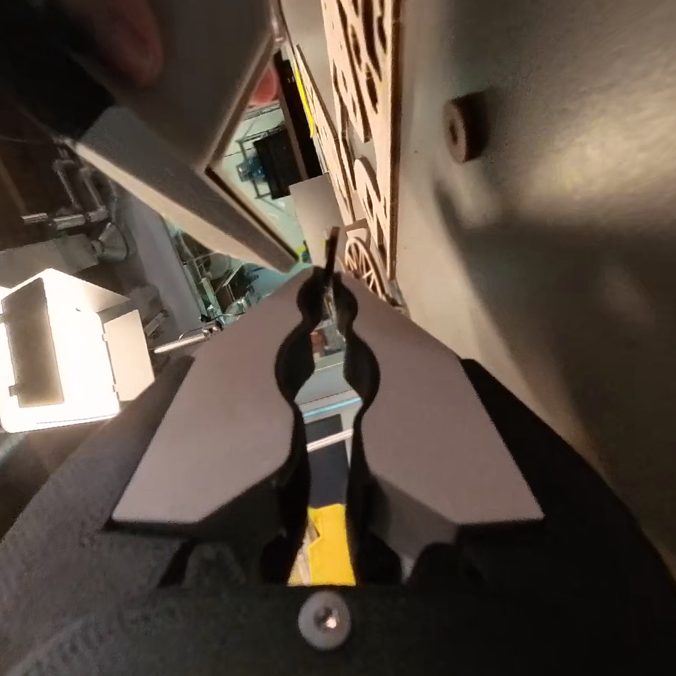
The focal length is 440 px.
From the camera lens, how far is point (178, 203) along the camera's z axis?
0.361 feet

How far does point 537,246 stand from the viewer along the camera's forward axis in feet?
0.23

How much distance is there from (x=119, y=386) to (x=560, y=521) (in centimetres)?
90.4

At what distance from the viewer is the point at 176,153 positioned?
0.341ft

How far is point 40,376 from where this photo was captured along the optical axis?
0.58 meters

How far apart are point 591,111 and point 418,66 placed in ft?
0.20

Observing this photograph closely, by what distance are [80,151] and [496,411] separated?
0.346 feet

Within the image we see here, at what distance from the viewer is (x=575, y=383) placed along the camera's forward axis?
0.07 meters

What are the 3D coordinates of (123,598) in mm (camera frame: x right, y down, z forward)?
(-27, 32, 57)

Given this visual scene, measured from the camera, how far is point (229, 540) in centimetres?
6.6

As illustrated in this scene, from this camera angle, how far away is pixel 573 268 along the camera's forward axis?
0.203ft

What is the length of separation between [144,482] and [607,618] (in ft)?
0.22

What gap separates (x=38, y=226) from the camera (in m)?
3.79

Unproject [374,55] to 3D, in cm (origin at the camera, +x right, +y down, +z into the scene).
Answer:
(1.1, -8.4, 12.6)

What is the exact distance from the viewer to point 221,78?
10.5 centimetres

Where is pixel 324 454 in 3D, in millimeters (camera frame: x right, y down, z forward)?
(-35, 275, 1074)
